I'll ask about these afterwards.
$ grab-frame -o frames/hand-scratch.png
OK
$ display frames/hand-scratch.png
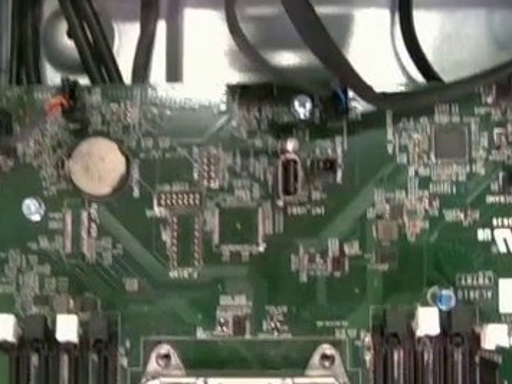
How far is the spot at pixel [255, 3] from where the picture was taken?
224 millimetres.

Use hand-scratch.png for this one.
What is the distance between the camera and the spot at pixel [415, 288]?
199 millimetres.

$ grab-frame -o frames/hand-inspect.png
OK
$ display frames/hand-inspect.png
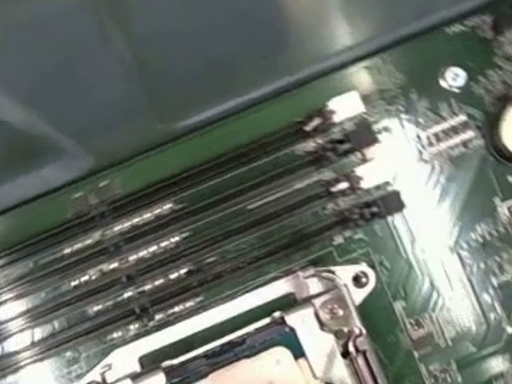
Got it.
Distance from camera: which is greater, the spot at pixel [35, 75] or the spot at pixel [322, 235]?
The spot at pixel [322, 235].

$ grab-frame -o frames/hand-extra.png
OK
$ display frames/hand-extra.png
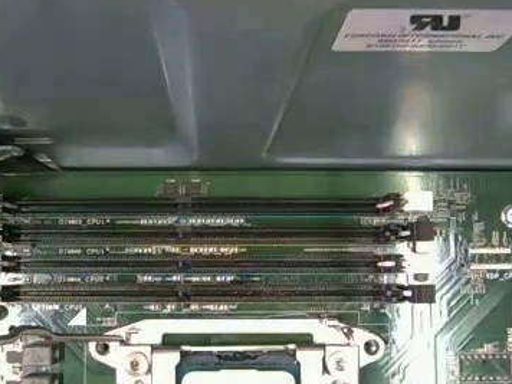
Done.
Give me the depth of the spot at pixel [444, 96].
137 millimetres.

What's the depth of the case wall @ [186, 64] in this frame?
116 millimetres.

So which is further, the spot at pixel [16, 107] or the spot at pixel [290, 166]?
The spot at pixel [290, 166].

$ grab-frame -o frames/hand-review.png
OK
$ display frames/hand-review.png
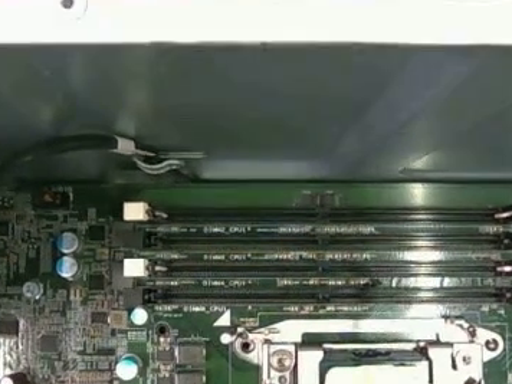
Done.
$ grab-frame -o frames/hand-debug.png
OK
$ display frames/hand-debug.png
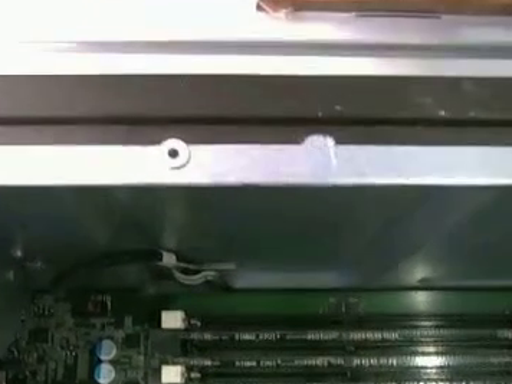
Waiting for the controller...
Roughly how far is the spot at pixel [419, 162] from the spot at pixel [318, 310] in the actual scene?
148 millimetres.

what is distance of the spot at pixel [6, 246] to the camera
154 millimetres.

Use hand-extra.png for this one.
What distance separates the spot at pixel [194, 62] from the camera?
115 millimetres.

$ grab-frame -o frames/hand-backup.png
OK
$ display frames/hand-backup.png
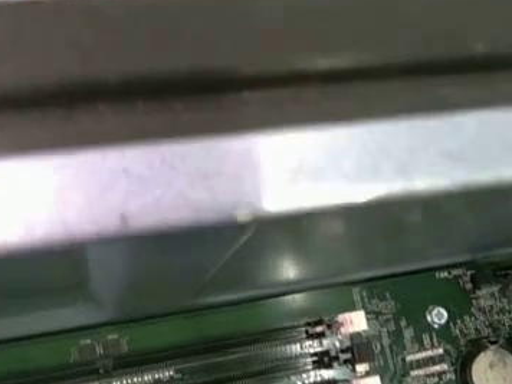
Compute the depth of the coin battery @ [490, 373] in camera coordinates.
199 millimetres.

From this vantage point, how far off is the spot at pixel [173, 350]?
178 millimetres.

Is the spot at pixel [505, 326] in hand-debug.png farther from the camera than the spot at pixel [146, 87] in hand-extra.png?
Yes.

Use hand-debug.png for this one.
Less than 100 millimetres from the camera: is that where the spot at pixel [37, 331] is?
No.

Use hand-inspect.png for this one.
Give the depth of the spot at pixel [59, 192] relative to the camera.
173 millimetres.

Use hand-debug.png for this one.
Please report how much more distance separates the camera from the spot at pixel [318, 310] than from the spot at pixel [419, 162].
138 millimetres.

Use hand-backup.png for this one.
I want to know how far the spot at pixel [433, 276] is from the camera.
212 millimetres.

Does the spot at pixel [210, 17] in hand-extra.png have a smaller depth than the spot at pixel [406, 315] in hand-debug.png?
Yes.

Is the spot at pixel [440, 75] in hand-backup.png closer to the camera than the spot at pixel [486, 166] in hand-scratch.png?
Yes.

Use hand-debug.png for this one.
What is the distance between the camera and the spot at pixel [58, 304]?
224 millimetres.

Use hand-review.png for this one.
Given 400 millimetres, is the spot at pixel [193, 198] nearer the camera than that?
Yes.

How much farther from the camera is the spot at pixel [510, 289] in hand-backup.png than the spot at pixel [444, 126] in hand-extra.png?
57 millimetres.

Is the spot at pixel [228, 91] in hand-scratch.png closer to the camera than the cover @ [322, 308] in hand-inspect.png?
No.

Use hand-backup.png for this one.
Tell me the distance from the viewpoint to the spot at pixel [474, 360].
200 millimetres.

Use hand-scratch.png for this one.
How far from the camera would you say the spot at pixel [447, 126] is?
207 millimetres.

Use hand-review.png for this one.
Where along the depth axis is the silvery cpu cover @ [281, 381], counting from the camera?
209 millimetres.

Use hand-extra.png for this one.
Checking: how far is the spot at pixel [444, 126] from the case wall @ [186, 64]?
80 millimetres.

